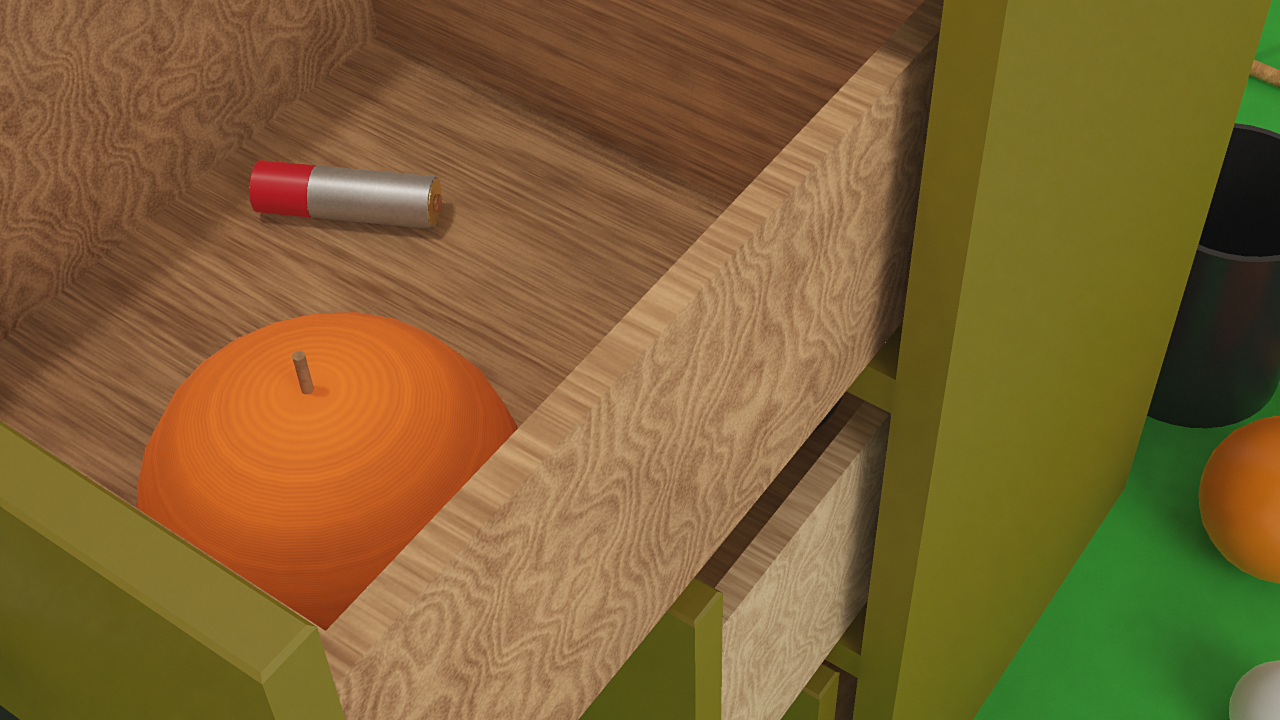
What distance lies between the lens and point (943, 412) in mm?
443

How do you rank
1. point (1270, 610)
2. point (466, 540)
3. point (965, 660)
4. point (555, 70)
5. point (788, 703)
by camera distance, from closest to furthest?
point (466, 540) < point (555, 70) < point (788, 703) < point (965, 660) < point (1270, 610)

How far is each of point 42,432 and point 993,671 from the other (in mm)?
389

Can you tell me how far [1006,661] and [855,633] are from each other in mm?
171

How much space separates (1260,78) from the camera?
3.046 feet

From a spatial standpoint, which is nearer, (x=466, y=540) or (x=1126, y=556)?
(x=466, y=540)

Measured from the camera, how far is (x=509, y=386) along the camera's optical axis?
44.3cm

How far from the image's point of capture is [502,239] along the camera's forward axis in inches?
18.80

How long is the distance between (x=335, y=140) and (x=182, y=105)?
47mm

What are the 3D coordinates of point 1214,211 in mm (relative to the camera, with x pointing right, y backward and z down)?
(258, -792, -67)

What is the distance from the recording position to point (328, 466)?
336 mm

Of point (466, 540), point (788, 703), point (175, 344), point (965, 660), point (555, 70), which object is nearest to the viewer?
point (466, 540)

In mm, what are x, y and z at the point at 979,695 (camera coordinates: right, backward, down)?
(131, -680, 129)

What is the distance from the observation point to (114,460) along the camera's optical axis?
431 millimetres

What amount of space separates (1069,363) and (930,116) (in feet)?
0.63

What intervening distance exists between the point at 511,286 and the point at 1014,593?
10.60 inches

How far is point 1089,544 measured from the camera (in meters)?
0.74

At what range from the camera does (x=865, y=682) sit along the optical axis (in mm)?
553

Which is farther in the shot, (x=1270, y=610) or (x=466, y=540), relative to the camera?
(x=1270, y=610)

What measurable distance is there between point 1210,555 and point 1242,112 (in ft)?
0.94

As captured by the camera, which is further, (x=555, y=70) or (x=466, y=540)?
(x=555, y=70)

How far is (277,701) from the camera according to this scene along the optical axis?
26.6cm

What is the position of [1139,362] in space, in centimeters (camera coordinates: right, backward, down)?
(18.5, -65.5, 0.1)
